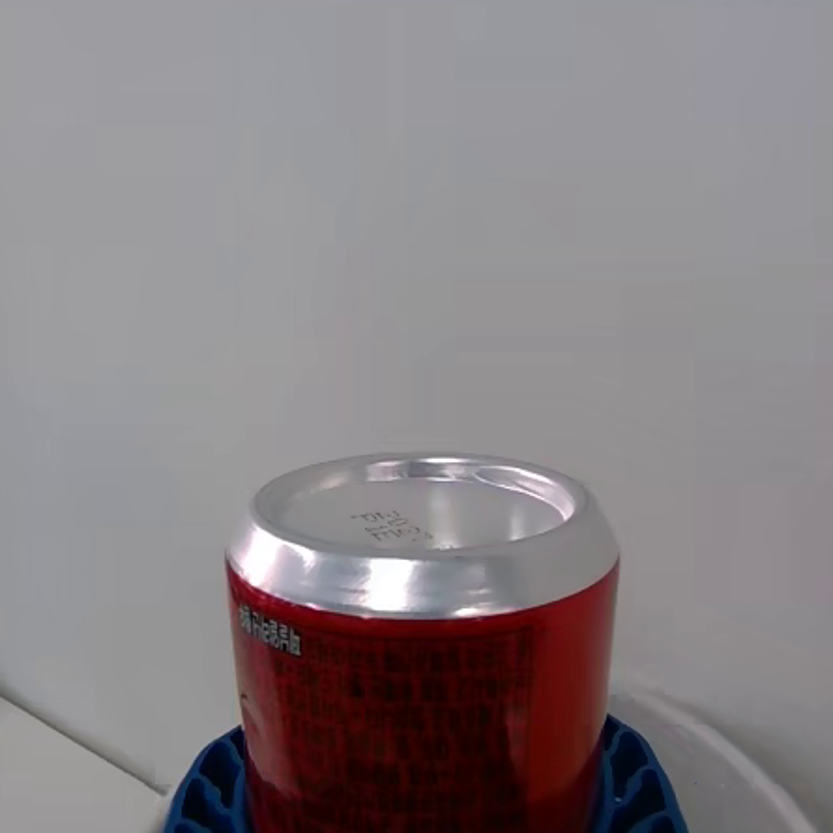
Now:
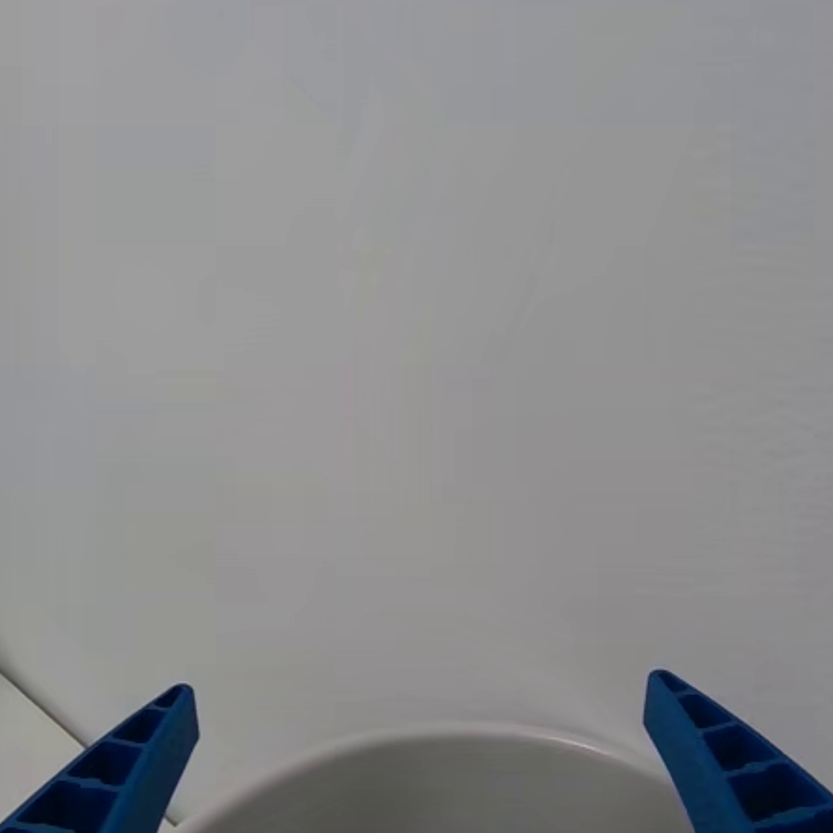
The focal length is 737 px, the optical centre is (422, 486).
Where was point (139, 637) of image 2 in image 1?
[134, 636]
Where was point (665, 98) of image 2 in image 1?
[524, 125]
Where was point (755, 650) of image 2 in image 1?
[653, 566]
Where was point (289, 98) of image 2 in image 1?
[215, 139]
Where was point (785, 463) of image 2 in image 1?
[654, 410]
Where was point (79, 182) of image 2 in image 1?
[30, 224]
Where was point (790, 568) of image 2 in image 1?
[670, 495]
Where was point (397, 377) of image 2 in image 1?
[338, 372]
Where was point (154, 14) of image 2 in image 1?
[84, 70]
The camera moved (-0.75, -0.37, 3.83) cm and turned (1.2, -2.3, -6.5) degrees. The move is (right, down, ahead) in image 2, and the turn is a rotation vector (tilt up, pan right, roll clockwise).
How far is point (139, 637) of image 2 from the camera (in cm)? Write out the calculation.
In image 1: (134, 636)
Lens distortion: small
Without the rotation = (134, 636) rotated by (-1.2, 2.3, 6.5) degrees = (151, 618)
Parallax in y = 618 - 637 = -19 px
Pixels from centre = 618 - 486 = 132 px
Depth = (focal length * move down - pixels from centre * move ahead) / parallax = (737 * (-0.37) - 132 * 3.83) / (-19) = (-272.69 - 505.56) / (-19) = -778.25 / (-19) = 41.0 cm
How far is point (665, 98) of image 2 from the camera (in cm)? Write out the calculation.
In image 1: (524, 125)
Lens distortion: small
Without the rotation = (524, 125) rotated by (-1.2, 2.3, 6.5) degrees = (592, 157)
Parallax in x = 592 - 665 = -73 px
Pixels from centre = 592 - 422 = 170 px
Depth = (focal length * move right - pixels from centre * move ahead) / parallax = (737 * (-0.75) - 170 * 3.83) / (-73) = (-552.75 - 651.1) / (-73) = -1203.85 / (-73) = 16.5 cm
